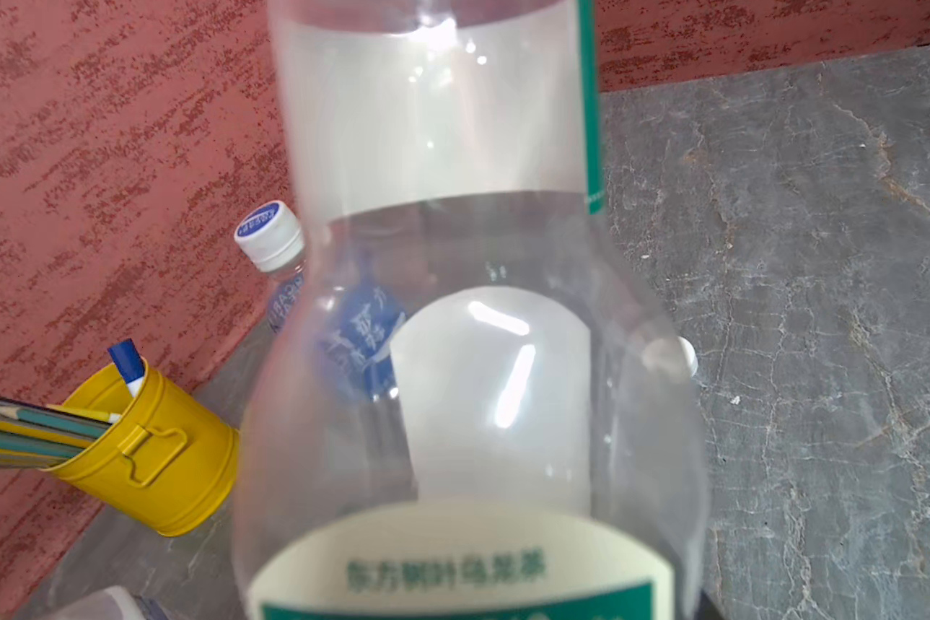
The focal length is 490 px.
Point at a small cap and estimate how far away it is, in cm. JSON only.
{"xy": [268, 235], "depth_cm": 24.5}
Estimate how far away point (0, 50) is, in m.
0.422
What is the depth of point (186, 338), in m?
0.559
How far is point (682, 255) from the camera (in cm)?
40.1
